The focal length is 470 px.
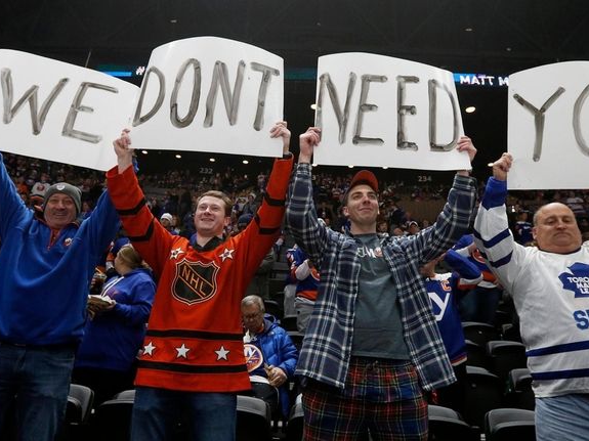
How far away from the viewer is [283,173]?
195 centimetres

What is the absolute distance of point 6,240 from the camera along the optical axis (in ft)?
7.14

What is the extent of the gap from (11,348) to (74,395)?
2.60ft

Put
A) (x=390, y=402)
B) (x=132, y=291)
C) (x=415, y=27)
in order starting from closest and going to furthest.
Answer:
(x=390, y=402) → (x=132, y=291) → (x=415, y=27)

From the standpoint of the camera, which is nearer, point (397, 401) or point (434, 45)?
point (397, 401)

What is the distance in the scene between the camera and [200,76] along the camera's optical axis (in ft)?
6.76

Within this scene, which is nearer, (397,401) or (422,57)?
(397,401)

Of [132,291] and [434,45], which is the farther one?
[434,45]

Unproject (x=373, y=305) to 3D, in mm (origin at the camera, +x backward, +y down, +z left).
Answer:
(-1749, 317, -294)

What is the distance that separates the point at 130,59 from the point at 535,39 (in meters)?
11.6

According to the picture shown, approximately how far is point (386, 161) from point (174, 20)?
1334cm

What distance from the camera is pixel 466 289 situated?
3.74 metres

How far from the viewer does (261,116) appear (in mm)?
2025

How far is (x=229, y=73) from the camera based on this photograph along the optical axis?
207 cm

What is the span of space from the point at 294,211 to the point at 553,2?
13.4m

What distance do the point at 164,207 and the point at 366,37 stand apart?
7504 mm

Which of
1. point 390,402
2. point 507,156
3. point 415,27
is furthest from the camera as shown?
point 415,27

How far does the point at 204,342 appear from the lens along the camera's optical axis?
1.81 metres

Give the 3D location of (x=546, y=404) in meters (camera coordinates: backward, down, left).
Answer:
(-1.66, 0.66, -0.90)

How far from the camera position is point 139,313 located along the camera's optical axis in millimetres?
2858

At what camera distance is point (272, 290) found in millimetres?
7978

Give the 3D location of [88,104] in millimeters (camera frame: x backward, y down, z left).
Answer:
(-2228, -535, 951)

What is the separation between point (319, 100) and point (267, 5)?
1231 centimetres
